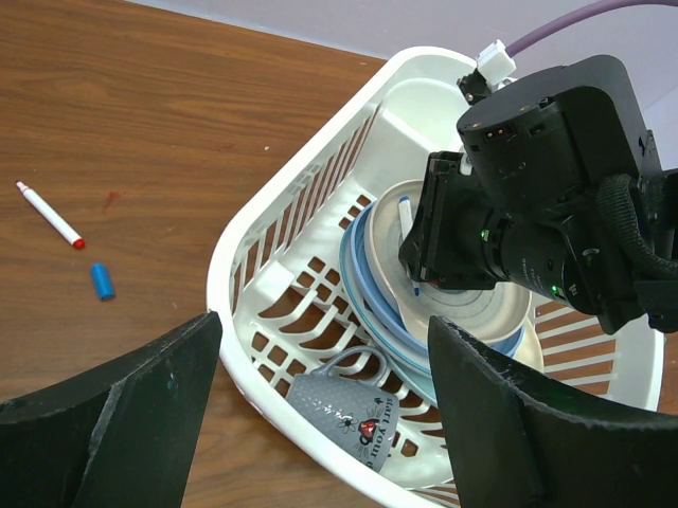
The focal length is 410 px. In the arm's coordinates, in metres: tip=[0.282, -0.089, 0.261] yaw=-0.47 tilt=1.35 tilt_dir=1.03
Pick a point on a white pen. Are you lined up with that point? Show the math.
White pen: at (48, 212)
Where the gripper would land if it went straight down: (240, 416)
Gap right in the picture ≈ -0.190 m
Gap up in the picture ≈ 0.162 m
Picture right, in the arm's axes = (cos(yaw), sin(yaw)) = (cos(-0.47), sin(-0.47)) = (0.892, -0.453)
Picture up, in the arm's axes = (-sin(yaw), cos(yaw)) = (0.453, 0.892)
Move = gap right × picture right + gap up × picture up = -0.190 × (0.892, -0.453) + 0.162 × (0.453, 0.892) = (-0.096, 0.231) m
Target = tip + move = (0.282, -0.089) + (-0.096, 0.231) = (0.186, 0.142) m
Distance to move = √((-0.096)² + 0.231²) = 0.250 m
Lined up (within 0.02 m)? 0.250 ≥ 0.02, so no
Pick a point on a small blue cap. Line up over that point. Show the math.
Small blue cap: at (102, 280)
Where the gripper would land if it went straight down: (240, 416)
Gap right in the picture ≈ -0.132 m
Gap up in the picture ≈ 0.103 m
Picture right, in the arm's axes = (cos(yaw), sin(yaw)) = (cos(-0.47), sin(-0.47)) = (0.892, -0.453)
Picture up, in the arm's axes = (-sin(yaw), cos(yaw)) = (0.453, 0.892)
Move = gap right × picture right + gap up × picture up = -0.132 × (0.892, -0.453) + 0.103 × (0.453, 0.892) = (-0.071, 0.152) m
Target = tip + move = (0.282, -0.089) + (-0.071, 0.152) = (0.211, 0.063) m
Distance to move = √((-0.071)² + 0.152²) = 0.168 m
Lined up before the move (within 0.02 m)? 0.168 ≥ 0.02, so no
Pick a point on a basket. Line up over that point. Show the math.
Basket: at (277, 295)
Where the gripper would land if it went straight down: (240, 416)
Gap right in the picture ≈ 0.014 m
Gap up in the picture ≈ 0.094 m
Picture right, in the arm's axes = (cos(yaw), sin(yaw)) = (cos(-0.47), sin(-0.47)) = (0.892, -0.453)
Picture up, in the arm's axes = (-sin(yaw), cos(yaw)) = (0.453, 0.892)
Move = gap right × picture right + gap up × picture up = 0.014 × (0.892, -0.453) + 0.094 × (0.453, 0.892) = (0.055, 0.078) m
Target = tip + move = (0.282, -0.089) + (0.055, 0.078) = (0.337, -0.011) m
Distance to move = √(0.055² + 0.078²) = 0.095 m
Lined up before the move (within 0.02 m)? 0.095 ≥ 0.02, so no
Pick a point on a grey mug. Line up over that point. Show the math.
Grey mug: at (352, 412)
Where the gripper would land if it went straight down: (240, 416)
Gap right in the picture ≈ 0.077 m
Gap up in the picture ≈ -0.001 m
Picture right, in the arm's axes = (cos(yaw), sin(yaw)) = (cos(-0.47), sin(-0.47)) = (0.892, -0.453)
Picture up, in the arm's axes = (-sin(yaw), cos(yaw)) = (0.453, 0.892)
Move = gap right × picture right + gap up × picture up = 0.077 × (0.892, -0.453) + (-0.001) × (0.453, 0.892) = (0.068, -0.036) m
Target = tip + move = (0.282, -0.089) + (0.068, -0.036) = (0.350, -0.125) m
Distance to move = √(0.068² + (-0.036)²) = 0.077 m
Lined up before the move (within 0.02 m)? 0.077 ≥ 0.02, so no
